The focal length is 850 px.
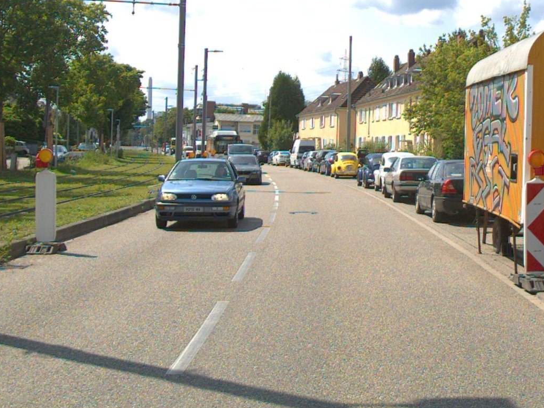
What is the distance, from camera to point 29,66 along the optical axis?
5396 cm

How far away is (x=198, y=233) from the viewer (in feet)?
53.7

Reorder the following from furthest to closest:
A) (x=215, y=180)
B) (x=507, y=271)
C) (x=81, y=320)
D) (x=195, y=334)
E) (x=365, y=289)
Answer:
1. (x=215, y=180)
2. (x=507, y=271)
3. (x=365, y=289)
4. (x=81, y=320)
5. (x=195, y=334)

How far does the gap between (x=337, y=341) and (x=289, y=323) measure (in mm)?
947

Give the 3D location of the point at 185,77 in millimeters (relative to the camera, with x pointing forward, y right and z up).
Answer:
(37892, -3788, 5311)

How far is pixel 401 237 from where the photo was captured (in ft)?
50.8

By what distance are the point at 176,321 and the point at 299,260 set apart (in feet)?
15.1

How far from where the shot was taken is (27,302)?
905cm

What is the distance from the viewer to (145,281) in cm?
1040

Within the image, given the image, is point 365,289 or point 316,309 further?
point 365,289

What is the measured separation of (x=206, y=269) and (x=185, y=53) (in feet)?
89.7

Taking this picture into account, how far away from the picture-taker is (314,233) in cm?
1624

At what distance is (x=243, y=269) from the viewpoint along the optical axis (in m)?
11.4

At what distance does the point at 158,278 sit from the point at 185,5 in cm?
2856

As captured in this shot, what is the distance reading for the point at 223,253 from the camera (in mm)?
13154

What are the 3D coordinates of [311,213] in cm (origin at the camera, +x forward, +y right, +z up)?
(2148, 98, -23)

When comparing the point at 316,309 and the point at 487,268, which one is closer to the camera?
the point at 316,309

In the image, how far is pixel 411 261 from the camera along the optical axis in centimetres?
1217

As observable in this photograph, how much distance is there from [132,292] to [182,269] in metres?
1.75

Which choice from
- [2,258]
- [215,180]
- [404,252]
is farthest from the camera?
[215,180]

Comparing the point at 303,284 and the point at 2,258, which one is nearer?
the point at 303,284

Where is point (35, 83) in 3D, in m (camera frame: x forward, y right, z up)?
(52.90, -14.13, 6.97)

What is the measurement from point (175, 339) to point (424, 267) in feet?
16.8
